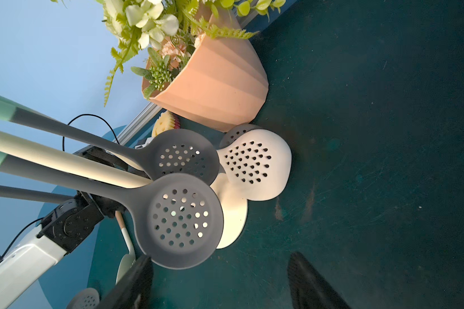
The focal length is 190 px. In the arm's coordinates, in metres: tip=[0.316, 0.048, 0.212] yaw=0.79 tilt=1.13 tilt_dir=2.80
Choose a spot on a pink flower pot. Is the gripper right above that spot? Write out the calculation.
Pink flower pot: pixel (218, 92)
Where the gripper would land: (333, 268)
Offset right in the picture ≈ -0.073 m
Offset up in the picture ≈ 0.225 m
Picture right, in the arm's axes = (cos(yaw), sin(yaw)) = (cos(0.79), sin(0.79)) = (0.704, 0.710)
Picture up, in the arm's axes = (-sin(yaw), cos(yaw)) = (-0.710, 0.704)
Move = offset right × picture right + offset up × picture up = -0.073 × (0.704, 0.710) + 0.225 × (-0.710, 0.704) = (-0.211, 0.107) m
Goal = tip + move = (0.316, 0.048) + (-0.211, 0.107) = (0.105, 0.155) m
Distance to move = √((-0.211)² + 0.107²) = 0.237 m
Lined up (within 0.02 m)? 0.237 ≥ 0.02, so no
